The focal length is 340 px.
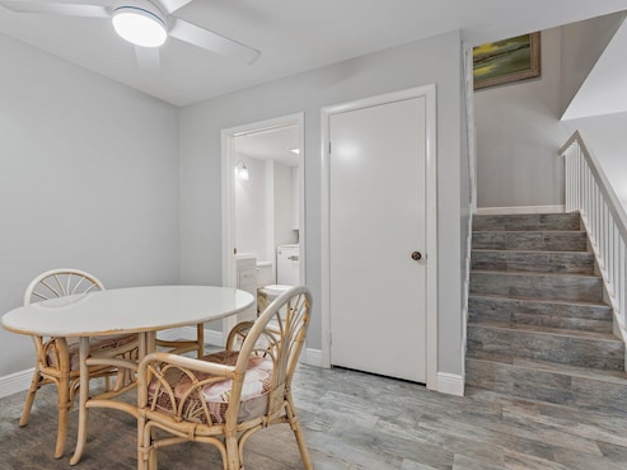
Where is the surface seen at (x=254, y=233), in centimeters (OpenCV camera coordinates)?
(-92, -3, 524)

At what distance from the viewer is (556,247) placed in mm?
3224

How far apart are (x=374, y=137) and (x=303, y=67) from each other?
83 cm

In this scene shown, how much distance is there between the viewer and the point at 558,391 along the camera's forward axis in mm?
2160

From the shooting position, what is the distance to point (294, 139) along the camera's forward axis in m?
4.34

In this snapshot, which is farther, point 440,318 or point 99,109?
point 99,109

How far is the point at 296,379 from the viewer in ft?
8.05

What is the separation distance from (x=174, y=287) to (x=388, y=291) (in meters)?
1.46

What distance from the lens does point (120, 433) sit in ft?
5.77

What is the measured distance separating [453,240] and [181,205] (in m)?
2.57

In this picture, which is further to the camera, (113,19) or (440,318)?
(440,318)

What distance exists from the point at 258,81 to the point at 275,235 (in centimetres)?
290

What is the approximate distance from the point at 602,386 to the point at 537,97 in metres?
3.54

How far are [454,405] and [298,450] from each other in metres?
1.03

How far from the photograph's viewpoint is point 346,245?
261 centimetres

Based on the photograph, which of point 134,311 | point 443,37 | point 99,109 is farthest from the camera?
point 99,109

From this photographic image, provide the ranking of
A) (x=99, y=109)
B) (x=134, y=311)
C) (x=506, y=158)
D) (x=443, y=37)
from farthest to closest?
1. (x=506, y=158)
2. (x=99, y=109)
3. (x=443, y=37)
4. (x=134, y=311)

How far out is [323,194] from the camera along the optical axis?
8.73ft

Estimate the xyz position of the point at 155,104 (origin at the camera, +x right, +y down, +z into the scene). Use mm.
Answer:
(-1514, -1247, 3207)

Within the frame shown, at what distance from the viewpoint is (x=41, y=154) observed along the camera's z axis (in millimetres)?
2359

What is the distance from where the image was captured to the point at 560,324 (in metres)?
2.54

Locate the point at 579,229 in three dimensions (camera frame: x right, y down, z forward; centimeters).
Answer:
(256, -5, 337)

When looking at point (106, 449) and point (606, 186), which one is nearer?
point (106, 449)
